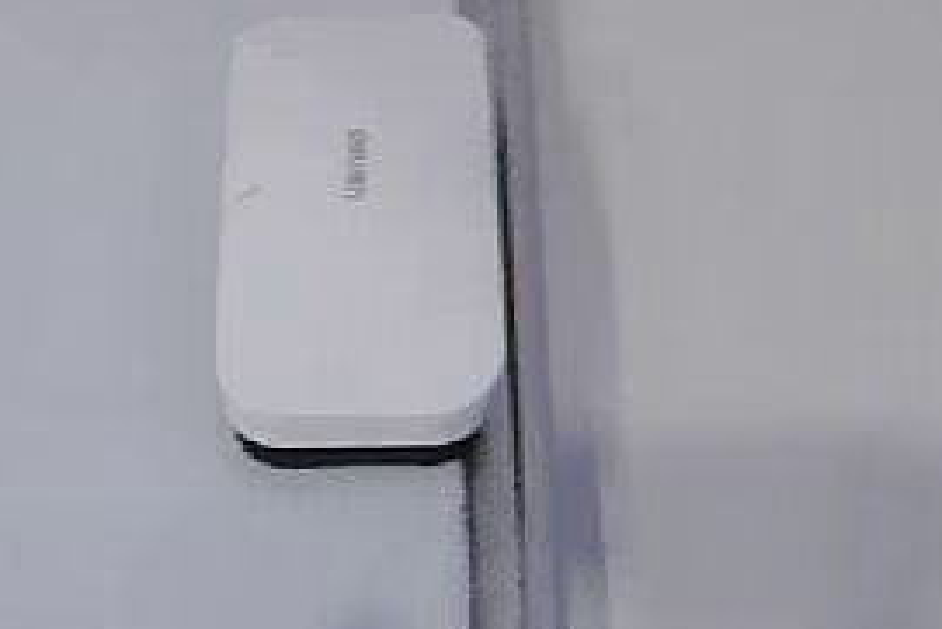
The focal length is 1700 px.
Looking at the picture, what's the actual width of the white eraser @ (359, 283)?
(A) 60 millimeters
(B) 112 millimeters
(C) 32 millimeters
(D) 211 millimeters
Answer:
A
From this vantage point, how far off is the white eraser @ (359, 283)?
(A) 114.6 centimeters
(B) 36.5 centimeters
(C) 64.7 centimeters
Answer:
B
